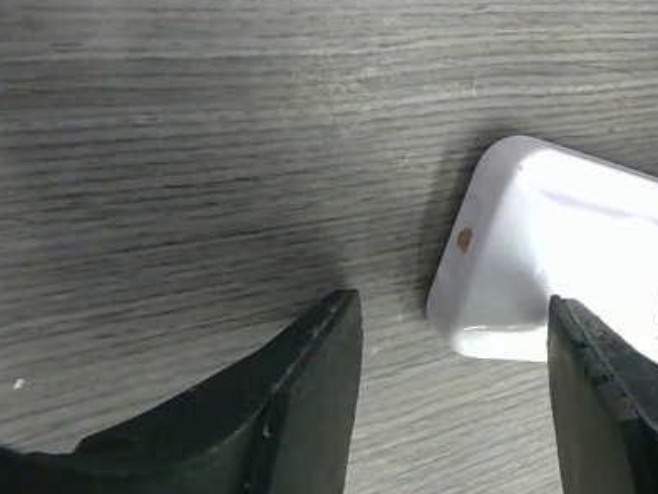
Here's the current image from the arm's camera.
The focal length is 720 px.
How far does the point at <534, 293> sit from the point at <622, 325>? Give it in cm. Best guess: 3.1 cm.
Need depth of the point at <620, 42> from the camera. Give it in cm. Around 15.5 cm.
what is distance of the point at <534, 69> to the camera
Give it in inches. 5.9 in from the camera.
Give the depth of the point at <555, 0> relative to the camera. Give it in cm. The depth is 14.4 cm.
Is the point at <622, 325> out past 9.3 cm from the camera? Yes.
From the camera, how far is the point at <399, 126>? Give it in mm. It's about 141 mm away.
